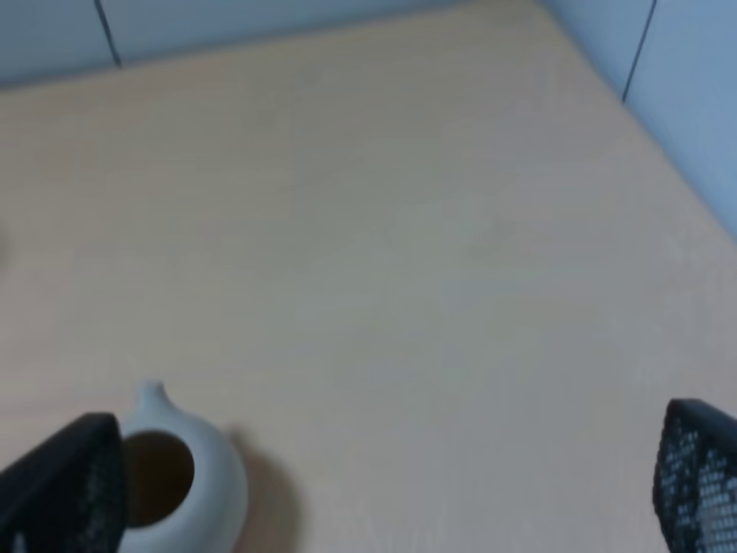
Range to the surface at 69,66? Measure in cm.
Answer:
63.6 centimetres
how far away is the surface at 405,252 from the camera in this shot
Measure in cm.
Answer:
49.9 centimetres
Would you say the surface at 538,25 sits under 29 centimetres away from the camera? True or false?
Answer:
false
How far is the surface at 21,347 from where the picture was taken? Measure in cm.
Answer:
45.3 centimetres
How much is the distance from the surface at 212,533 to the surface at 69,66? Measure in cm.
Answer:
47.8 centimetres
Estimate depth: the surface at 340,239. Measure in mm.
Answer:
508 millimetres
